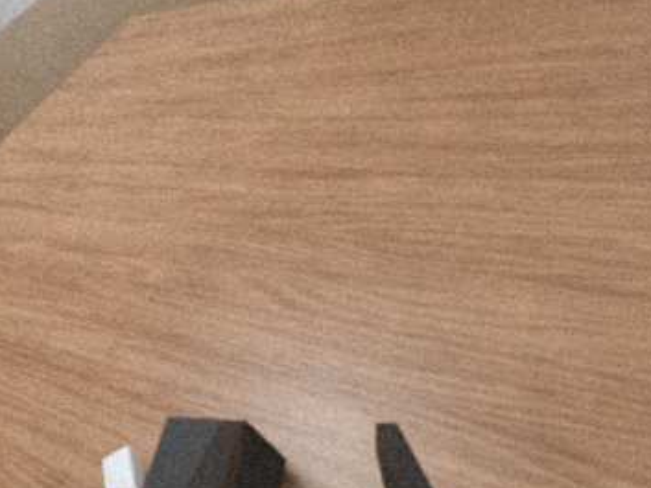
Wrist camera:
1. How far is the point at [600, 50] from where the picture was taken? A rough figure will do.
~0.42m
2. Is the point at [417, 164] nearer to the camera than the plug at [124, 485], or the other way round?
The plug at [124, 485]
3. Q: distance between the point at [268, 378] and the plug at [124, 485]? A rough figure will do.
~0.10m
